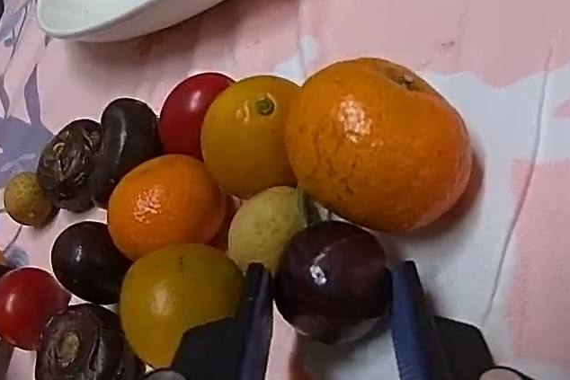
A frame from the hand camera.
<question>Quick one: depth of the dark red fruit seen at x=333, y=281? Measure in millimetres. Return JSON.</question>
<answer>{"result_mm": 115}</answer>
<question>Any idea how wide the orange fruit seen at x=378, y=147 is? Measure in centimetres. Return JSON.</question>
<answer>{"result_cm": 4.4}</answer>
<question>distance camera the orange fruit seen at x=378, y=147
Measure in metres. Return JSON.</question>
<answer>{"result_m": 0.115}</answer>
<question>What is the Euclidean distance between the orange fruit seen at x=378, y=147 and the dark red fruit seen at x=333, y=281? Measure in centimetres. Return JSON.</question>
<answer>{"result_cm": 3.0}</answer>
